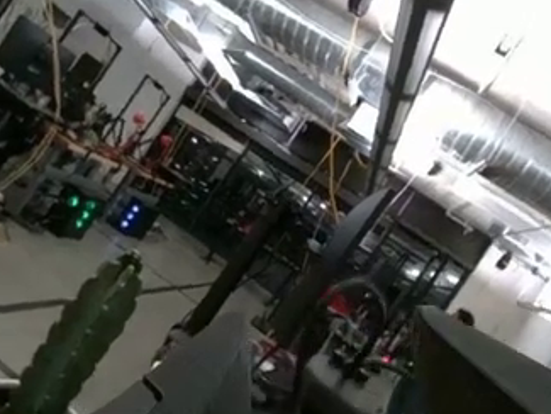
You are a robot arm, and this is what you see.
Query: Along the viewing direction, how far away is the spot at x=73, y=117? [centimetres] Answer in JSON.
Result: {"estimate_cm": 496.6}
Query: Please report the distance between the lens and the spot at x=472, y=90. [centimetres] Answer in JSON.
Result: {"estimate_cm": 434.9}
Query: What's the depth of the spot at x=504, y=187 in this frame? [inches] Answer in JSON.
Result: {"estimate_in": 182.1}
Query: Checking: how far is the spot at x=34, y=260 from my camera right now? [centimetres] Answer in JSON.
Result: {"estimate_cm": 411.1}
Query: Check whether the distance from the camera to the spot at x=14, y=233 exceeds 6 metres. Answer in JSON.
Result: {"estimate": false}
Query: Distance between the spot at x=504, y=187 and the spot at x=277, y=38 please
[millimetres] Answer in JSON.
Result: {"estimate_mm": 2382}
